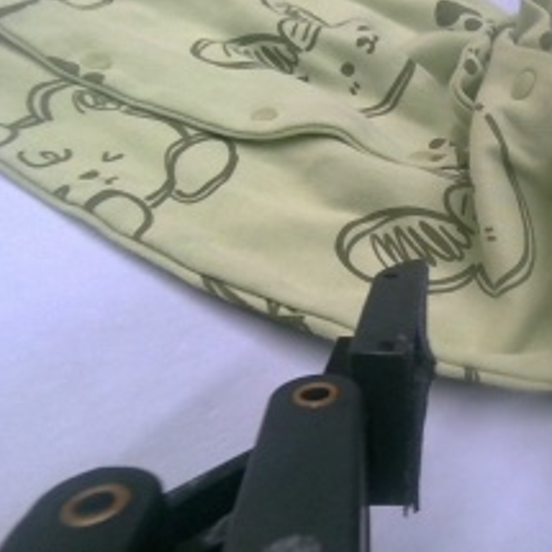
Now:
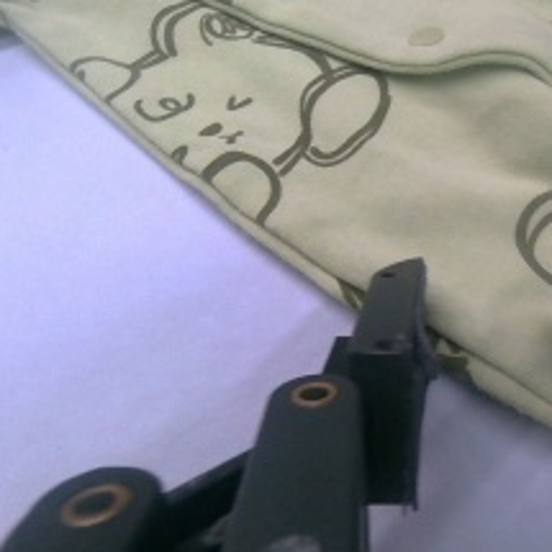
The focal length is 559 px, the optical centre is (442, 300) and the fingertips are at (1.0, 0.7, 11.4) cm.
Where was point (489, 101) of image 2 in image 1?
[312, 158]
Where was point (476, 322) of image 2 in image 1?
[308, 302]
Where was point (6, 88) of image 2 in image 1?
out of view
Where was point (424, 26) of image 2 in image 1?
[262, 107]
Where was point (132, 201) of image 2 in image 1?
[16, 228]
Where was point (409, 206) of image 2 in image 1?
[255, 229]
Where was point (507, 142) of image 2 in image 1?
[326, 186]
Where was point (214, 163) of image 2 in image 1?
[94, 197]
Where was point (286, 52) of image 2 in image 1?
[150, 121]
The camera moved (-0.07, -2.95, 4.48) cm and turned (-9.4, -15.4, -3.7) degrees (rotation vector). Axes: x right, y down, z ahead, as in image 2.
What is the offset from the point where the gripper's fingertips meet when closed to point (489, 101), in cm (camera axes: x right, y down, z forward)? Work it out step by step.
Same point in image 1: (312, 158)
Lens distortion: small
Corrected for the turn = (312, 158) rotated by (9.4, 15.4, 3.7) degrees = (474, 56)
Shift in y = 56 − 101 = -45 px
Pixels from centre = 56 − 300 = -244 px
Depth = (focal length × move down − pixels from centre × move ahead) ÷ shift = (559 × (-2.95) − (-244) × 4.48) ÷ (-45) = (-1649.05 − (-1093.12)) ÷ (-45) = -555.93 ÷ (-45) = 12.4 cm
Right of the camera = (x − centre x) × depth ÷ focal length = (489 − 442) × 12.4 ÷ 559 = 1.0 cm
Down from the camera = (y − centre y) × depth ÷ focal length = (101 − 300) × 12.4 ÷ 559 = -4.4 cm
From the fingertips = (right, down, depth) − fingertips = (1.0, -4.4, 12.4) − (1.0, 0.7, 11.4) = (0.0, -5.1, 1.0) cm
Would the fingertips close on that exact spot? no
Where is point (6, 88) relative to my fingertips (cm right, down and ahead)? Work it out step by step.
Same point in image 1: out of view, so can't triangulate
Estimated depth ≈ 14.0 cm
Right of the camera = (x − centre x) × depth ÷ focal length = (6 − 442) × 14.0 ÷ 559 = -10.9 cm
Down from the camera = (y − centre y) × depth ÷ focal length = (88 − 300) × 14.0 ÷ 559 = -5.3 cm
From the fingertips = (right, down, depth) − fingertips = (-10.9, -5.3, 14.0) − (1.0, 0.7, 11.4) = (-11.9, -6.0, 2.6) cm
Would the fingertips close on that exact spot? no
